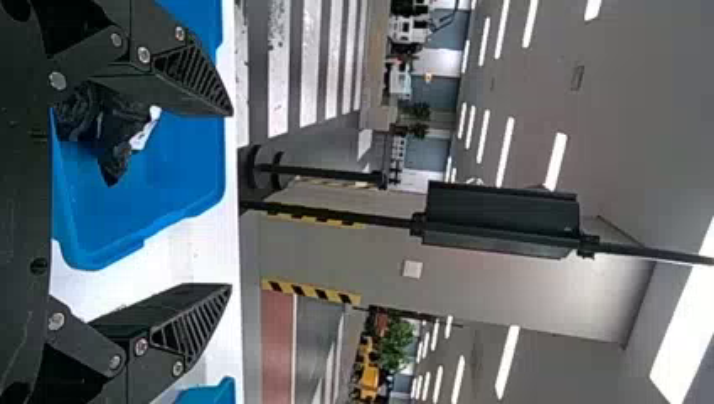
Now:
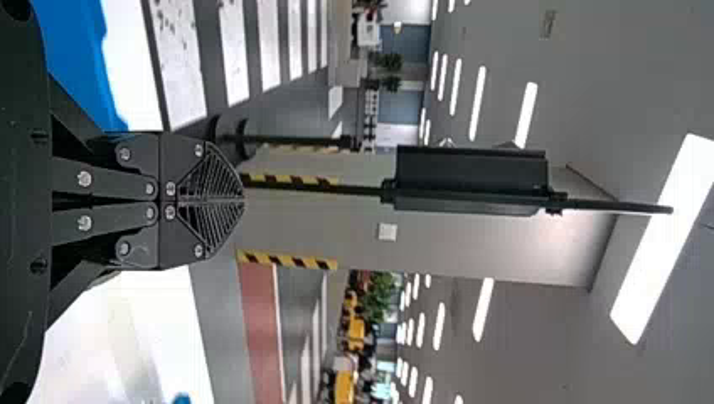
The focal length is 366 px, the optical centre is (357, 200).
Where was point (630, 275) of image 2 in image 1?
[670, 331]
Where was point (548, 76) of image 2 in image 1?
[578, 126]
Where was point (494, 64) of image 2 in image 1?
[522, 113]
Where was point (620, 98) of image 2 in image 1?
[653, 149]
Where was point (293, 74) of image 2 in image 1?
[328, 115]
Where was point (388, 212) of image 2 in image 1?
[415, 247]
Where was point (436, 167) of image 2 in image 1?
[467, 203]
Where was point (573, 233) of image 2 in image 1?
[606, 282]
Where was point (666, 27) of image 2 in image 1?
[699, 83]
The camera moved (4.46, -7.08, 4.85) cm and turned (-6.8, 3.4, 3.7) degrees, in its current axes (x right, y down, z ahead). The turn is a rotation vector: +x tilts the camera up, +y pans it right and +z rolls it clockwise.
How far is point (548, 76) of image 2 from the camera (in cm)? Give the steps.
In image 1: (578, 126)
Lens distortion: small
Corrected for the turn = (578, 126) rotated by (6.8, -3.4, -3.7) degrees = (550, 69)
Parallax in y = 69 - 76 = -7 px, too small to triangulate
Estimated depth ≈ 373.2 cm
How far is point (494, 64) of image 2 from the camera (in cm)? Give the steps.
In image 1: (522, 113)
Lens distortion: small
Corrected for the turn = (522, 113) rotated by (6.8, -3.4, -3.7) degrees = (495, 58)
Parallax in y = 58 - 64 = -6 px, too small to triangulate
Estimated depth ≈ 568.0 cm
